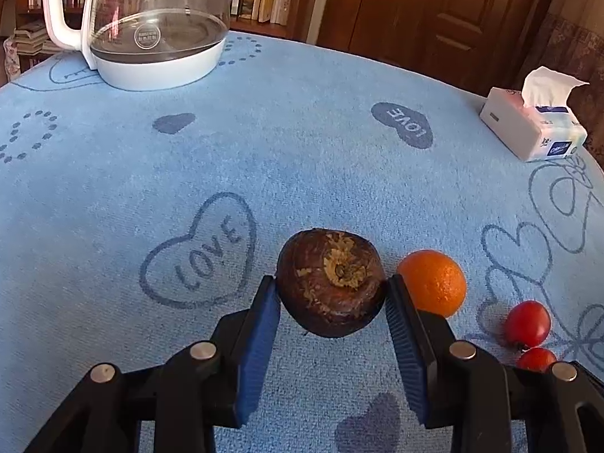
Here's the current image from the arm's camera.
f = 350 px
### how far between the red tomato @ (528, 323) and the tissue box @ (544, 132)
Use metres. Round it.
0.24

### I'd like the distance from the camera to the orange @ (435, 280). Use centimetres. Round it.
16

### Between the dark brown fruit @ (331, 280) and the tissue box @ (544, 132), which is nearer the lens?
dark brown fruit

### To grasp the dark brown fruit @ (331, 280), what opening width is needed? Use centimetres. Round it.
4

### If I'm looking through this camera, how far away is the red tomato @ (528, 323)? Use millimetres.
168

